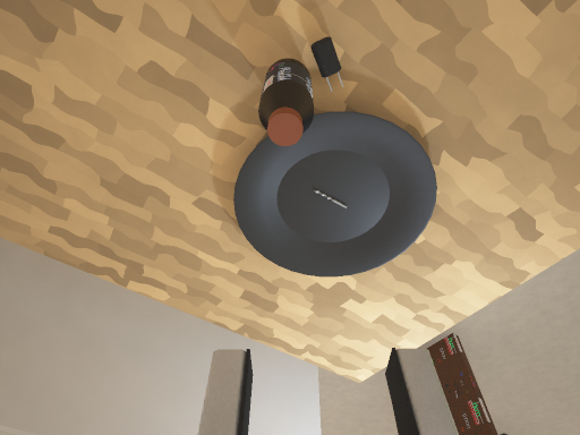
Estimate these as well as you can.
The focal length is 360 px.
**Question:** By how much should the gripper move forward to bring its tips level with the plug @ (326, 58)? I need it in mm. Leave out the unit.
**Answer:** 327

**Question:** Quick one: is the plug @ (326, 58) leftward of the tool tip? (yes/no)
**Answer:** No.

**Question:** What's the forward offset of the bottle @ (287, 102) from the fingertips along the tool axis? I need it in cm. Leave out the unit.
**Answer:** 24.0

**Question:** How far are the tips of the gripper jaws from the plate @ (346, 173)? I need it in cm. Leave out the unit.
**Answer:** 37.1

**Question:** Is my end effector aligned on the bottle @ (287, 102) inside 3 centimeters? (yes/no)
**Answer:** Yes.

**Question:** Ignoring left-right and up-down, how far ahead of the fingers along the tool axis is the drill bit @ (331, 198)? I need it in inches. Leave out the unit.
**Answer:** 13.5

